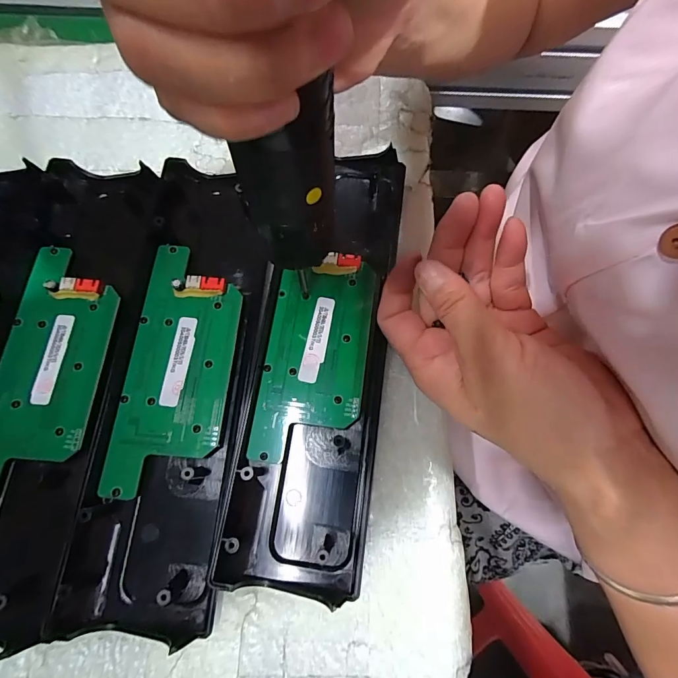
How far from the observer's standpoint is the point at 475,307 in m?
0.166

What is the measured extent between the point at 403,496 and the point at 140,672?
0.145 metres

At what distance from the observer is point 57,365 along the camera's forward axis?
0.207 meters

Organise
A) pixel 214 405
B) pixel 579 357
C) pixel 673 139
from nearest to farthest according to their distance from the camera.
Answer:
pixel 673 139, pixel 579 357, pixel 214 405

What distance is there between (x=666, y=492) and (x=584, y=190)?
123mm

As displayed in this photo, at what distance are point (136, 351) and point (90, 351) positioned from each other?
0.024 meters

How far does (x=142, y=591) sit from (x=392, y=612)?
0.118m

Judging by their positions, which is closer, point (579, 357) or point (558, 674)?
point (579, 357)

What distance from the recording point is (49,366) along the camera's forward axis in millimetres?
207

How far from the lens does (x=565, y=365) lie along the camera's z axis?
14.5cm

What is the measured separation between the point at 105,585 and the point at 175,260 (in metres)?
0.169

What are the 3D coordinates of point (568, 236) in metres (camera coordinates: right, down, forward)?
(0.091, -0.041, 0.154)

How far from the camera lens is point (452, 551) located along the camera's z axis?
195mm

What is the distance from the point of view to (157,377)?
8.14 inches

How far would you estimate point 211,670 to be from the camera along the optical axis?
17.8cm

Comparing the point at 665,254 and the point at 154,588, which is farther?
the point at 154,588

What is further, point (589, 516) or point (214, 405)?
point (214, 405)

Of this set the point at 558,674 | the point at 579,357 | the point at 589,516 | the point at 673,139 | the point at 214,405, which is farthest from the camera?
the point at 558,674

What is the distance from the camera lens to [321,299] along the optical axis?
0.220m

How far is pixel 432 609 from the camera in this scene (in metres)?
0.187

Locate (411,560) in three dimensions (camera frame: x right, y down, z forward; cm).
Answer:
(3.6, 11.0, 19.2)

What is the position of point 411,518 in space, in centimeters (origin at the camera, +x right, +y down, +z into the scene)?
(3.7, 9.1, 19.7)

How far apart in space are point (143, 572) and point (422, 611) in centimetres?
13.4
